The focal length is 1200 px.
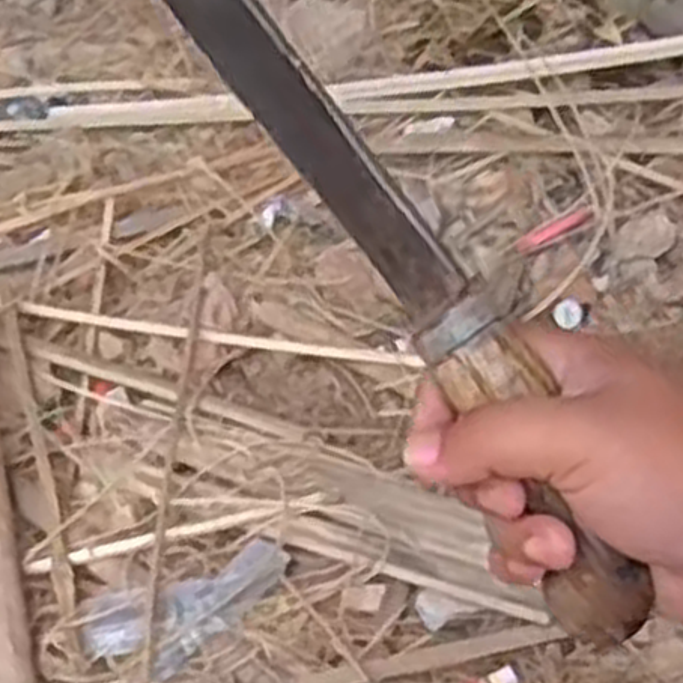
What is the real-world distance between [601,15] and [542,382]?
112.1 cm

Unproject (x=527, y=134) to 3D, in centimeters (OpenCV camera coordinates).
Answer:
(19.9, -22.1, 129.0)

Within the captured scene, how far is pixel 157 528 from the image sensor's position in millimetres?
1014

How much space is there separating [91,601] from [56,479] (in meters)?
0.152

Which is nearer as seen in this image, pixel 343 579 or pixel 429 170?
pixel 343 579

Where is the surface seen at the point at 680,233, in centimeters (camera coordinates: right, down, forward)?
(33.6, -10.6, 118.6)

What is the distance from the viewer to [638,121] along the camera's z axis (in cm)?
127.5

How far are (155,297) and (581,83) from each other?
521mm

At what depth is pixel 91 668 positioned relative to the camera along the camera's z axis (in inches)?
36.78

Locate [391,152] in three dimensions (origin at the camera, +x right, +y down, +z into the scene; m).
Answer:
(0.054, -0.202, 1.297)

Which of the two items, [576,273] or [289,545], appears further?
[576,273]

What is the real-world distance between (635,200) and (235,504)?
0.517 metres

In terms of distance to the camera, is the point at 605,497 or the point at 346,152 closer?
the point at 605,497

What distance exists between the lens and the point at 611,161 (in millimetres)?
1239

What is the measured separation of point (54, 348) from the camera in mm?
1184

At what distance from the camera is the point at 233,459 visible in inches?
41.83

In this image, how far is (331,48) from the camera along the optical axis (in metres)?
1.431

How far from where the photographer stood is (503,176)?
1265 mm

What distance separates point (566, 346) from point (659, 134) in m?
0.918

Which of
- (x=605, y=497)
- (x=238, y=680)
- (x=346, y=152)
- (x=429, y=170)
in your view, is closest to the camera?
(x=605, y=497)

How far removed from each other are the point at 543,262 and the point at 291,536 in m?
0.409

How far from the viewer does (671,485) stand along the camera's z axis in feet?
1.167

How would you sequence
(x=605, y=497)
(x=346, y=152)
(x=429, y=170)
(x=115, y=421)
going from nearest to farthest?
(x=605, y=497)
(x=346, y=152)
(x=115, y=421)
(x=429, y=170)
